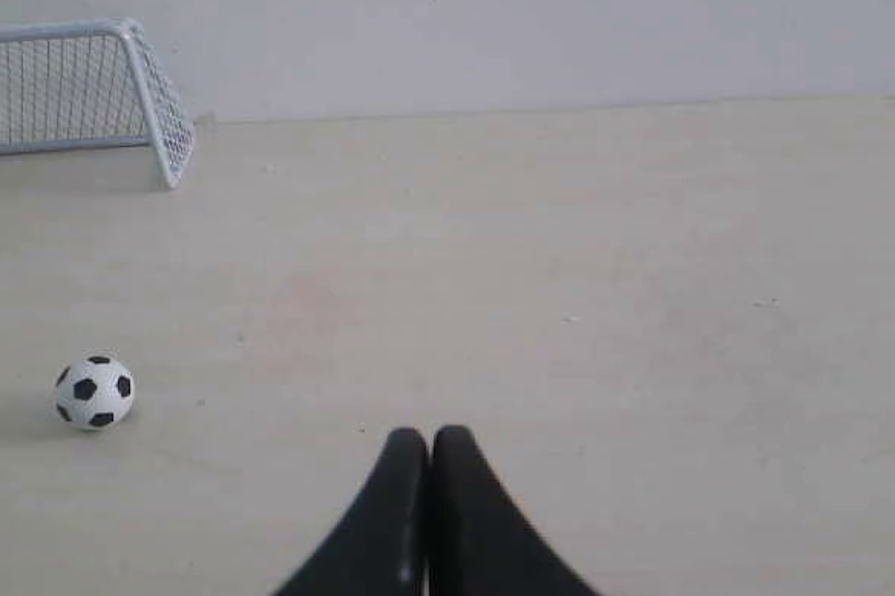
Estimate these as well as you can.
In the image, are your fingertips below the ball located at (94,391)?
Yes.
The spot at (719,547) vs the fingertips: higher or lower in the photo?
Lower.
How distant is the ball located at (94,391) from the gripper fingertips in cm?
28 cm.
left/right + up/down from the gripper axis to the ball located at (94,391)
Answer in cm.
Left 16 cm / down 10 cm.
